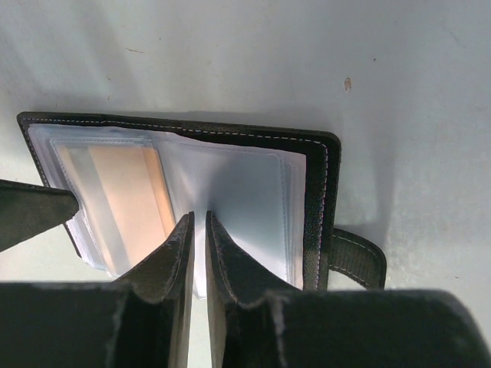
The closing strap at 357,258 is roughly 22 mm across.
Measured from the camera, the closing strap at 357,258 is 125 mm away.
